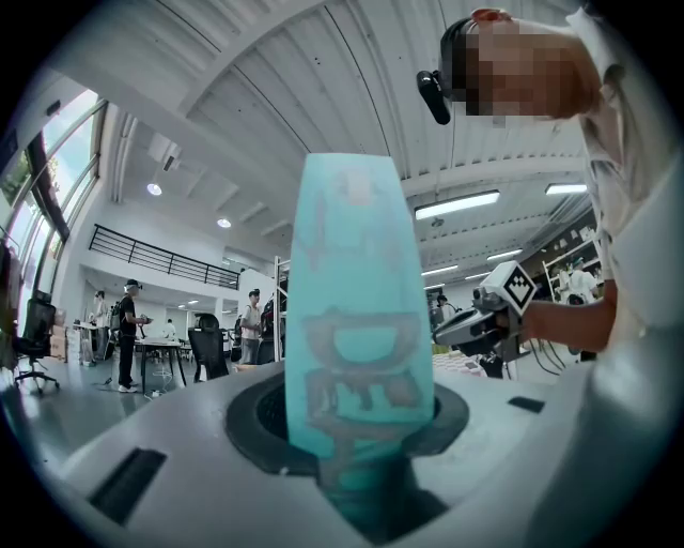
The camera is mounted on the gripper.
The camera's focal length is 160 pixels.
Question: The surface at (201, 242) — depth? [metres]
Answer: I'd say 5.073 metres.

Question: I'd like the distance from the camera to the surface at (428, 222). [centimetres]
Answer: 275.7 centimetres or so.

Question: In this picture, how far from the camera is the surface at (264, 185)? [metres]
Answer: 1.455 metres, roughly.

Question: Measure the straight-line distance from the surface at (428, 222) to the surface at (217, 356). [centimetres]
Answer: My estimate is 367.3 centimetres.

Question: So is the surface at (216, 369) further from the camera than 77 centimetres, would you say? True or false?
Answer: True

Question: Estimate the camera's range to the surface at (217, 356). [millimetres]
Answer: Depth: 1229 millimetres.

